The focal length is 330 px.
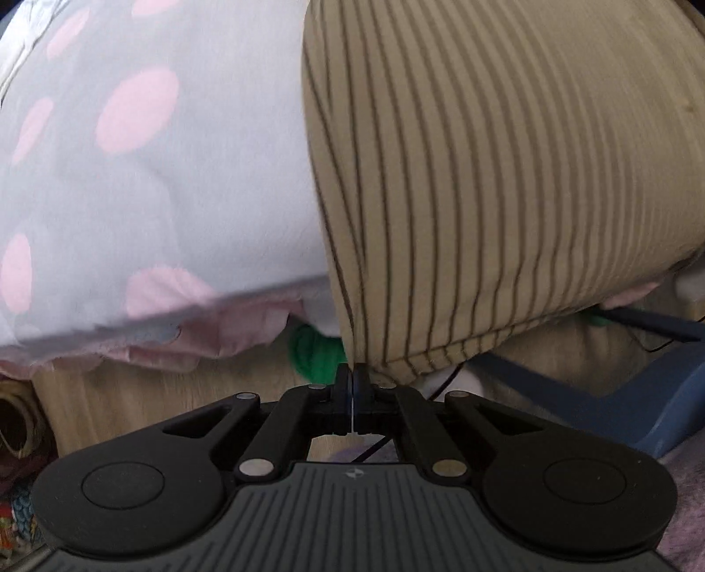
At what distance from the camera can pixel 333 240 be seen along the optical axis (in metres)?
0.147

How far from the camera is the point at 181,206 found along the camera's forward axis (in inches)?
6.61

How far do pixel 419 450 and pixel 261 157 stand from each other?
162 mm

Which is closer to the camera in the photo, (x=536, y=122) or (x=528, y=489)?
(x=528, y=489)

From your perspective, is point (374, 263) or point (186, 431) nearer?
point (186, 431)

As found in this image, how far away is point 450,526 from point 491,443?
0.088ft

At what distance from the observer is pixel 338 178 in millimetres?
141

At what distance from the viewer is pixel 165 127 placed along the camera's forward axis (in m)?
0.169

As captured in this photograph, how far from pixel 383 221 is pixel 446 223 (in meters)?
0.029

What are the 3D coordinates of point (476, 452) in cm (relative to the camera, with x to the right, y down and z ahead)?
(3.0, 4.0, 7.0)

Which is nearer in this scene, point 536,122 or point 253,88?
point 536,122

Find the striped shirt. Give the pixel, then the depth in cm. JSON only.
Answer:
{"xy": [506, 175], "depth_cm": 13.6}

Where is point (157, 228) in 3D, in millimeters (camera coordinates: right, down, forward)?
(-119, -39, 169)

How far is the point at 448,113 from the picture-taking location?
0.129 m

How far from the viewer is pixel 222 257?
169 millimetres

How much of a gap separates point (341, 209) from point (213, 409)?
0.323 ft

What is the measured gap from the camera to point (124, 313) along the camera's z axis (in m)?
0.174

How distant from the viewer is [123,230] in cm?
17.0
